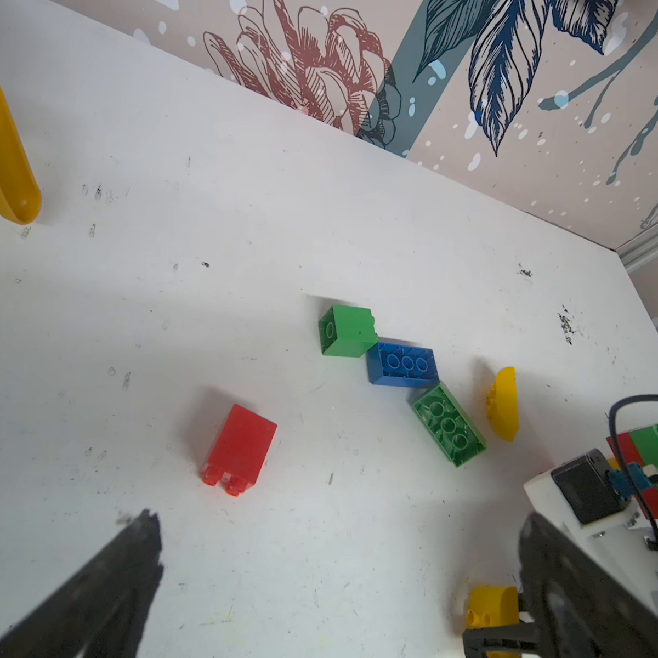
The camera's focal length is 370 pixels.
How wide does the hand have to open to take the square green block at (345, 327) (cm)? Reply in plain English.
It's about 4.8 centimetres across.
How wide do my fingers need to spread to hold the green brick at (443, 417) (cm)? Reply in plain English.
About 3.5 centimetres, judging by the image.
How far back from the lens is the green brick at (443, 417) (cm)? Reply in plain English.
About 33.1 centimetres from the camera.
